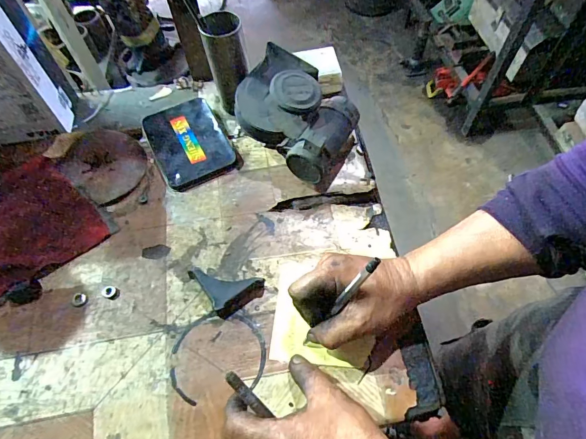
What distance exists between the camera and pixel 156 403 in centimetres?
35.7

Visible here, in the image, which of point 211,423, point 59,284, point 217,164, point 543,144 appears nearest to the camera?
point 211,423

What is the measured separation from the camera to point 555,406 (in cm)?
26.8

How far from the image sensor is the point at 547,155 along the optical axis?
152.4cm

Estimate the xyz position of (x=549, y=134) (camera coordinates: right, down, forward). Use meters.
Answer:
(1.119, -0.370, 1.560)

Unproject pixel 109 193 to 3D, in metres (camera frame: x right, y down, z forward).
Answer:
(-0.225, -0.032, 0.475)

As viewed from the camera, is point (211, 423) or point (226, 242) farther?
point (226, 242)

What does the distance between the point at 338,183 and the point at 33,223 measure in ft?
1.19

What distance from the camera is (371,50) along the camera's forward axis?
190.9cm

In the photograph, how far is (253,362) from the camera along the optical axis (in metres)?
0.37

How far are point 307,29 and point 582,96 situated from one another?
1.37m

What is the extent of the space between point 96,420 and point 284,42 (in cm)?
218.7

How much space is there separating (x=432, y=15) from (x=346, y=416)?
203.1 cm

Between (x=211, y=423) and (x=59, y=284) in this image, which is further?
(x=59, y=284)

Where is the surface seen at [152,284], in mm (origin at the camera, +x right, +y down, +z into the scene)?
(-152, 71, 418)

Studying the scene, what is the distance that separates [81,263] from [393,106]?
5.344 feet

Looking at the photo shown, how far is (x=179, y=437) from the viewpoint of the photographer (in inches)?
13.70

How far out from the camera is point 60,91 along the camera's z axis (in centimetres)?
51.8

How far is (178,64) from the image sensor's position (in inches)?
73.54

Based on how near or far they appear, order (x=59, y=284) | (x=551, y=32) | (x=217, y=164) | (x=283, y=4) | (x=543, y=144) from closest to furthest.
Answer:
1. (x=59, y=284)
2. (x=217, y=164)
3. (x=551, y=32)
4. (x=543, y=144)
5. (x=283, y=4)

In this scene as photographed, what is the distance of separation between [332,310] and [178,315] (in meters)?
0.17

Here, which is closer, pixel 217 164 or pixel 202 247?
pixel 202 247

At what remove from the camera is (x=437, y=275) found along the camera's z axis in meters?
0.34
